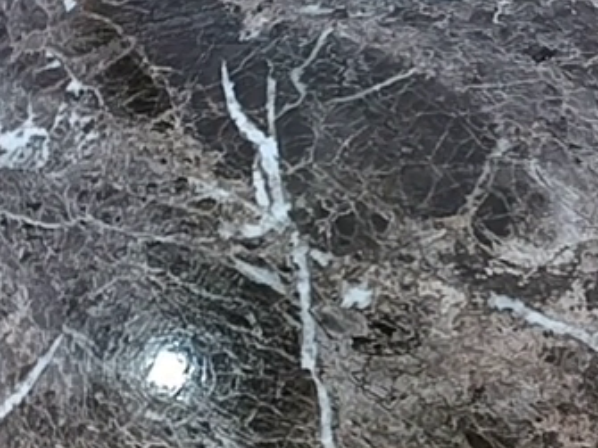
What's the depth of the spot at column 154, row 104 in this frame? 238 mm.
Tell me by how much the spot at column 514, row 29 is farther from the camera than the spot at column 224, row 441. 57 mm.
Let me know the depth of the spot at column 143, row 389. 182 mm.
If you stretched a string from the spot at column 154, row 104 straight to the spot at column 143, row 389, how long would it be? 114 mm.
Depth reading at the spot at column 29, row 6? 289 mm.
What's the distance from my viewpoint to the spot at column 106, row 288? 202 mm.
